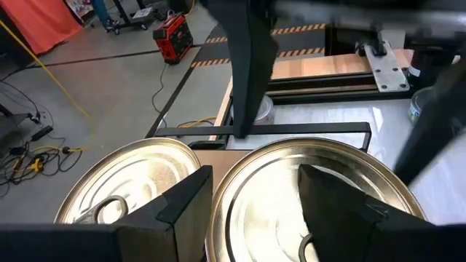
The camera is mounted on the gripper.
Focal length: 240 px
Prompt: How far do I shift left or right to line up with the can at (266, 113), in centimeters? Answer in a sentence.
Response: The left/right gap between the gripper fingers and the can at (266, 113) measures 5 cm right.

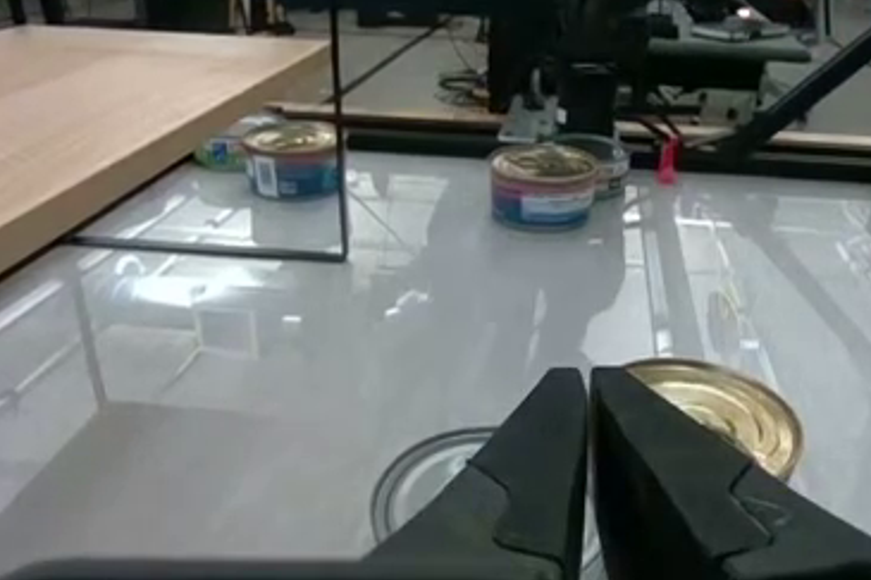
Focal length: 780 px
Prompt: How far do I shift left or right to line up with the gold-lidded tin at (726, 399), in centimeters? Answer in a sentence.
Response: The left/right gap between the gripper fingers and the gold-lidded tin at (726, 399) measures 7 cm right.

